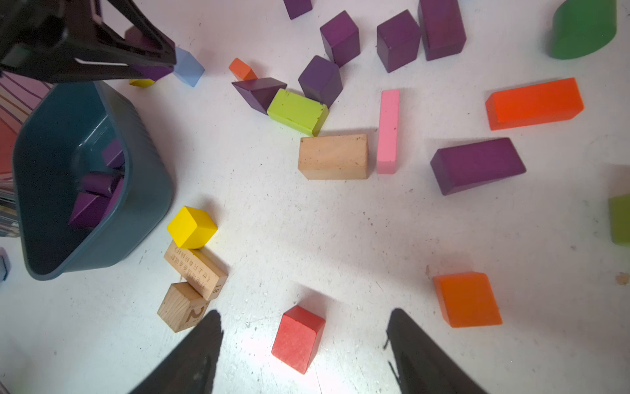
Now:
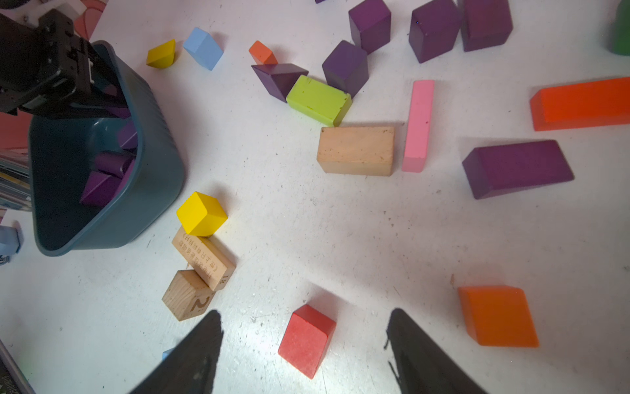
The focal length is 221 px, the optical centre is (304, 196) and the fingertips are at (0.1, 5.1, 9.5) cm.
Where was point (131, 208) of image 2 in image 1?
[122, 226]
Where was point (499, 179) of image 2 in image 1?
[461, 176]
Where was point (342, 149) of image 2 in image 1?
[320, 157]
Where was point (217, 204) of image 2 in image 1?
[206, 216]
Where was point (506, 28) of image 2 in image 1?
[461, 38]
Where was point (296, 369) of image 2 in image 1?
[289, 367]
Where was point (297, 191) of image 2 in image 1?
[282, 199]
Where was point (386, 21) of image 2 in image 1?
[354, 36]
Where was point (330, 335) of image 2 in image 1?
[320, 332]
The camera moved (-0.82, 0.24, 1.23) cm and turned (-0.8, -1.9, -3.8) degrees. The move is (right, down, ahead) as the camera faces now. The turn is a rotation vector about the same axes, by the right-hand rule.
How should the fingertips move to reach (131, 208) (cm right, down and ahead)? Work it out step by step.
Match in image 1: (122, 226)
Lens distortion: small
Without the rotation = (122, 226) rotated by (0.8, 1.9, 3.8) degrees = (133, 211)
Shift in y = 211 - 208 = 3 px, too small to triangulate
Depth by eye: about 22.9 cm
Right of the camera = (x - centre x) * depth / focal length = (131 - 304) * 22.9 / 221 = -17.9 cm
Down from the camera = (y - centre y) * depth / focal length = (208 - 196) * 22.9 / 221 = 1.2 cm
From the fingertips = (right, down, depth) - fingertips = (-17.9, 1.2, 22.9) - (0.1, 5.1, 9.5) = (-18.0, -3.9, 13.4) cm
Would closing now pinch that exact spot? no
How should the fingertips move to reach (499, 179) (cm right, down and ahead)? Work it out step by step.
Match in image 1: (461, 176)
Lens distortion: small
Without the rotation = (461, 176) rotated by (0.8, 1.9, 3.8) degrees = (474, 183)
Shift in x = 474 - 499 = -25 px
Pixels from centre = 474 - 304 = 170 px
Depth = (focal length * move right - pixels from centre * move ahead) / shift = (221 * (-0.82) - 170 * 1.23) / (-25) = (-181.22 - 209.1) / (-25) = -390.32 / (-25) = 15.6 cm
Right of the camera: about 13.9 cm
Down from the camera: about -1.1 cm
From the fingertips = (right, down, depth) - fingertips = (13.9, -1.1, 15.6) - (0.1, 5.1, 9.5) = (13.8, -6.2, 6.1) cm
Would closing now pinch that exact spot? no
